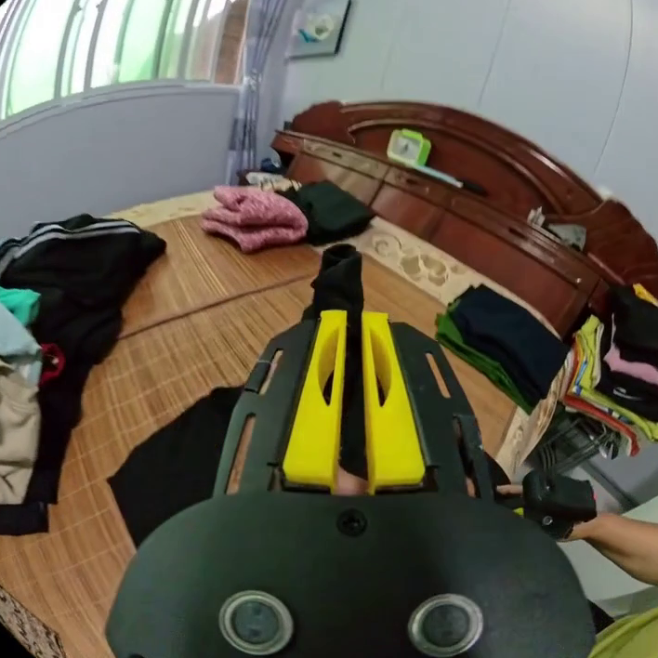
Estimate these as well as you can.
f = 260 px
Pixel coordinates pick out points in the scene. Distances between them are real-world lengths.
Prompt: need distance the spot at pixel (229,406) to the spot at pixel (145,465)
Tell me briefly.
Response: Approximately 7.7 in.

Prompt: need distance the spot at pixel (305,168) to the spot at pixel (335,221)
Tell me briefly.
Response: Approximately 31.7 in.

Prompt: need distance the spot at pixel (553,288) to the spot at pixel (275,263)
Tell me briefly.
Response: Approximately 42.0 in.

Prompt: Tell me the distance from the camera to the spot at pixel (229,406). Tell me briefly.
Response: The spot at pixel (229,406) sits about 18.9 in away.

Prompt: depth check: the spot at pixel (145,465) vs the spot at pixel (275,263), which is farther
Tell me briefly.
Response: Farther: the spot at pixel (275,263)

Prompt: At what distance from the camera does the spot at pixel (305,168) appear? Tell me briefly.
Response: Approximately 61.1 in.

